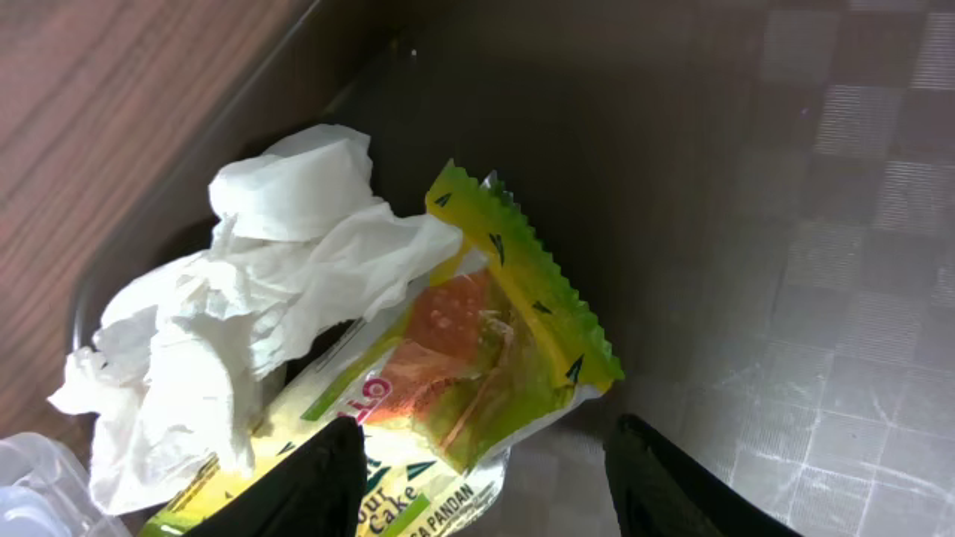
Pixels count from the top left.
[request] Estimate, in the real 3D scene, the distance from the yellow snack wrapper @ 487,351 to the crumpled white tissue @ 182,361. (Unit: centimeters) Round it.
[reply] 6
